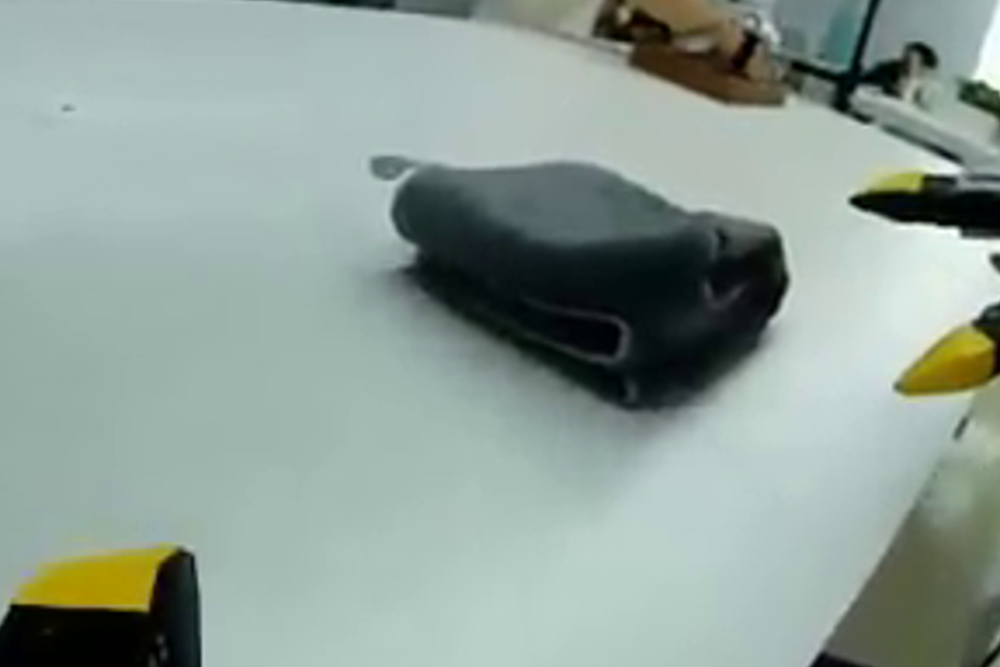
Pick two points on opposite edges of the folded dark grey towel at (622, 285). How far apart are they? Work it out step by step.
True span ≈ 22.1 cm
Edges: (390, 205), (758, 333)
Span in pixels = √((758 - 390)² + (333 - 205)²) = 390 px
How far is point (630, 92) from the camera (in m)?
1.218
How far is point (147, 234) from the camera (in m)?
0.351
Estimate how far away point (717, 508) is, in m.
0.293
